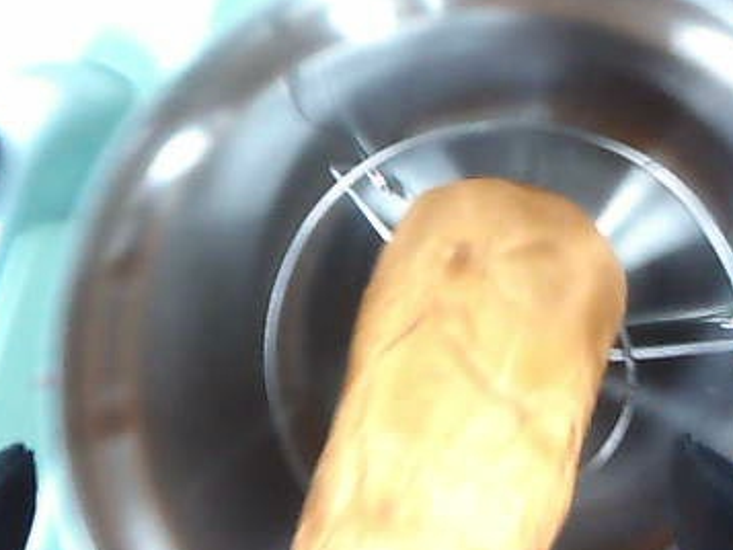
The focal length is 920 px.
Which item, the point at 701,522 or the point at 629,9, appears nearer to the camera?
the point at 701,522

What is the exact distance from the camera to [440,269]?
0.560ft

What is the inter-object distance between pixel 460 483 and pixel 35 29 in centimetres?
14.5

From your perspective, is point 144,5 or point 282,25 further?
point 144,5

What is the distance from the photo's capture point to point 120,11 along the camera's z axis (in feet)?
0.697

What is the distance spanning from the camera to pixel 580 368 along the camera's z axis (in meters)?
0.169

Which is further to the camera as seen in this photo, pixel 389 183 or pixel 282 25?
pixel 389 183

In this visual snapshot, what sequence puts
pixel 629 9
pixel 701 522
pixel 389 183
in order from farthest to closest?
pixel 389 183 > pixel 629 9 > pixel 701 522

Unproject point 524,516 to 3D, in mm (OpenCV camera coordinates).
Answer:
(27, 42, 163)

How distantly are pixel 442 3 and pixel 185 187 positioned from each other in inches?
2.40

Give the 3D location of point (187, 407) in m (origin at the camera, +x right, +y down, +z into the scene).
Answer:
(-0.036, 0.027, 0.188)

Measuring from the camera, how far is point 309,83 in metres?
0.179

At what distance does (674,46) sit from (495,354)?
6.0cm

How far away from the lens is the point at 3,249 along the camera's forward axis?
19.1 cm

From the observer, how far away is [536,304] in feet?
0.552

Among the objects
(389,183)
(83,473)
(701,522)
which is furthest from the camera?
(389,183)

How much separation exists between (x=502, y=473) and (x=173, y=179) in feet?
0.270

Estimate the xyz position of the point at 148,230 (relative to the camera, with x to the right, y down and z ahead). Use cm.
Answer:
(-4.3, -0.9, 18.0)

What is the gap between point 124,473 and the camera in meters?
0.180

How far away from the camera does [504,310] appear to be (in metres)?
0.168

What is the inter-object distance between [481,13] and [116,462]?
0.108 metres

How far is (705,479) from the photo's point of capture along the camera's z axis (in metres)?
0.111

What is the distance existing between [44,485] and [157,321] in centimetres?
10.3
